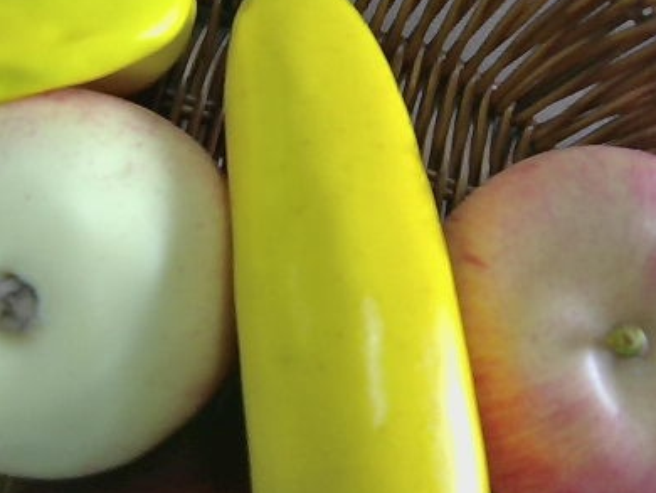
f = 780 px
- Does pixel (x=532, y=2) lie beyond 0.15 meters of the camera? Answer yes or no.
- Yes.
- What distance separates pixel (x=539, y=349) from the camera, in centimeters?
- About 14.6 centimeters.
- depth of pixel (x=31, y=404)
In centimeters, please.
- About 13.9 centimeters.
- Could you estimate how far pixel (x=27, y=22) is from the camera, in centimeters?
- About 14.5 centimeters.
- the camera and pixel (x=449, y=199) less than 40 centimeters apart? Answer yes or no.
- Yes.
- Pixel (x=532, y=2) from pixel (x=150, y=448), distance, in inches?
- About 5.4 inches.
